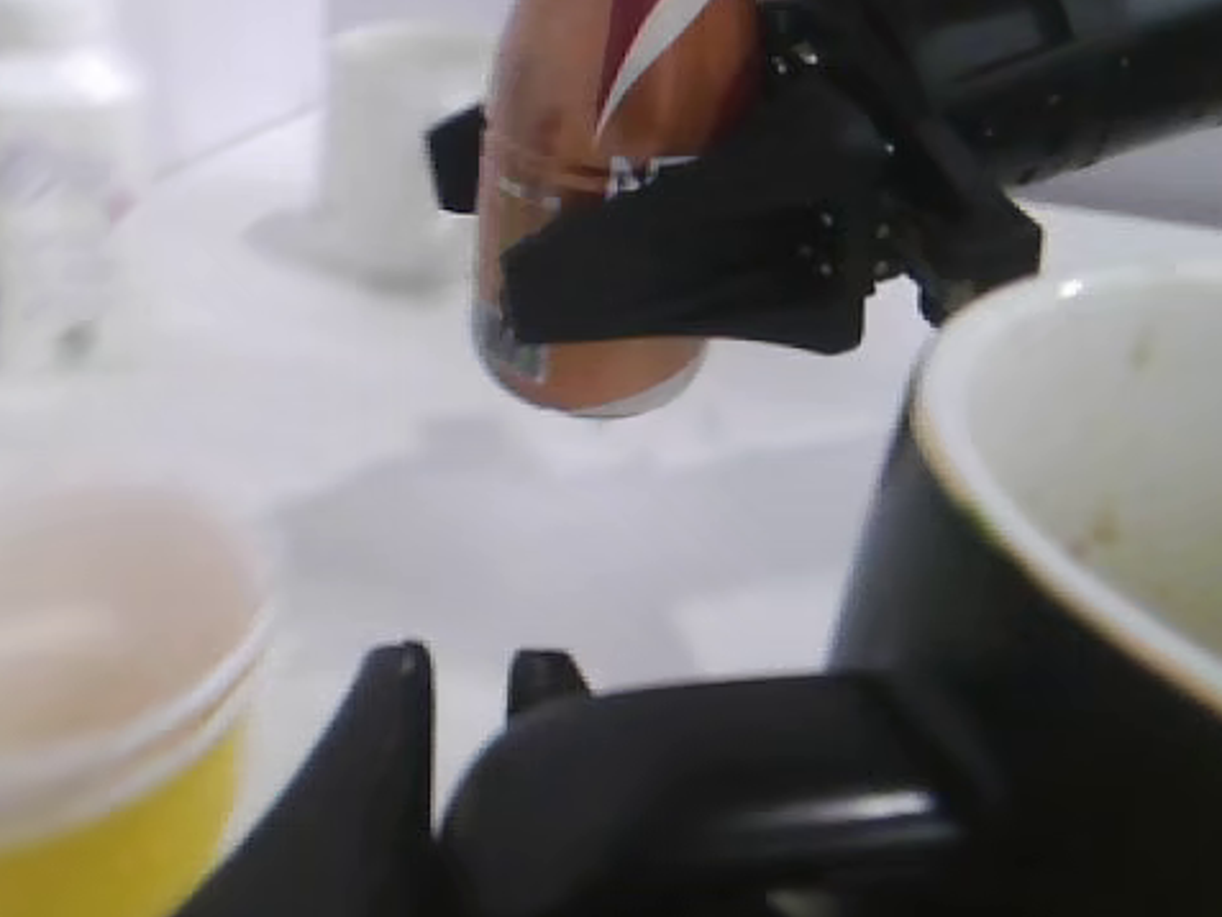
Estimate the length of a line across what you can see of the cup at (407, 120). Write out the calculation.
Physical size ≈ 12.0 cm
Endpoints: (354, 280), (439, 27)
Size in the image = √((439 - 354)² + (280 - 27)²) = 267 px
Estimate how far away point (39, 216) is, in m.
0.401
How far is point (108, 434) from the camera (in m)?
0.394
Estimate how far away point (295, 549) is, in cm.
34.0
